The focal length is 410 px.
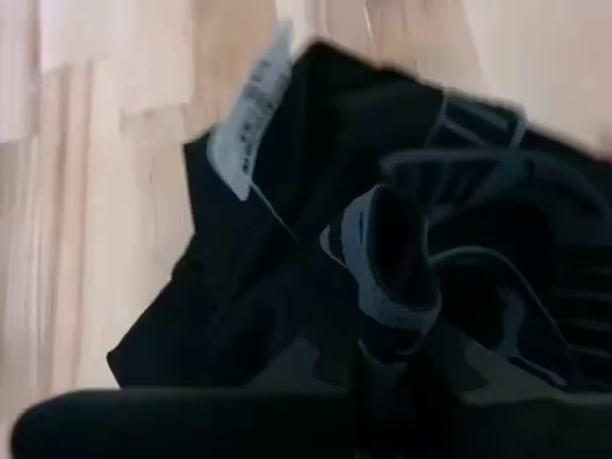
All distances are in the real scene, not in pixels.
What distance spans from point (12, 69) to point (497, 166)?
0.839ft

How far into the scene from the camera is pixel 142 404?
0.116 feet

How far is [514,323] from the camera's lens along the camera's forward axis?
125 mm

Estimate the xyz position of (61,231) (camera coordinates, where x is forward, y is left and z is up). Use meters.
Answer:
(0.206, 0.117, -0.001)

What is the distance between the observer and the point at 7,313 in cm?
20.2

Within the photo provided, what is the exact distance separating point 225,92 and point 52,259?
115 mm

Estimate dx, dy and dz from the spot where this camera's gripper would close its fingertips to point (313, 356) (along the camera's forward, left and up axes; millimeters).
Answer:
(-41, 17, -2)

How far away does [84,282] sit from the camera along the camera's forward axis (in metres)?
0.197

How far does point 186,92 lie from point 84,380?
14.2 cm

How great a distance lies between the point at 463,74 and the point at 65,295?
20.9cm

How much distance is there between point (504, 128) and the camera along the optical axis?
12.5 cm

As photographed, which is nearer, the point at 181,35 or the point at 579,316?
the point at 579,316

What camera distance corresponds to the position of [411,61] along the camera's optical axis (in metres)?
0.188

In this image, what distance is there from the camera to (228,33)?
0.695 ft

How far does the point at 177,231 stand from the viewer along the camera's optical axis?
194mm

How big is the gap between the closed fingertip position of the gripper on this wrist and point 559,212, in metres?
0.067

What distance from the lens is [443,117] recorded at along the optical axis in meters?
0.125

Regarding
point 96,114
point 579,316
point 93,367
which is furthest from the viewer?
point 96,114

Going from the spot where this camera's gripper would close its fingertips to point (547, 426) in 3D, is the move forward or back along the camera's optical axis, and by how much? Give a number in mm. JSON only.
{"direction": "back", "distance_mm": 70}

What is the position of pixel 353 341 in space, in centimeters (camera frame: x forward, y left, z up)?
(7.3, -0.9, -2.0)

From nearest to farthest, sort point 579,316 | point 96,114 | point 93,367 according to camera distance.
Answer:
point 579,316 → point 93,367 → point 96,114

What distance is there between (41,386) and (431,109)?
20.0 cm

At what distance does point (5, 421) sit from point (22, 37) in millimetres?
199

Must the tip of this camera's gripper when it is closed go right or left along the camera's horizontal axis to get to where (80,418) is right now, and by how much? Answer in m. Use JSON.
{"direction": "left", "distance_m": 0.037}

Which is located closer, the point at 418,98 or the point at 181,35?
the point at 418,98

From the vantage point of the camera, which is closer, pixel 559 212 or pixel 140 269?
pixel 559 212

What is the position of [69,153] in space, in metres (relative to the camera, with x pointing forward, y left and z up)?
(0.215, 0.119, 0.038)
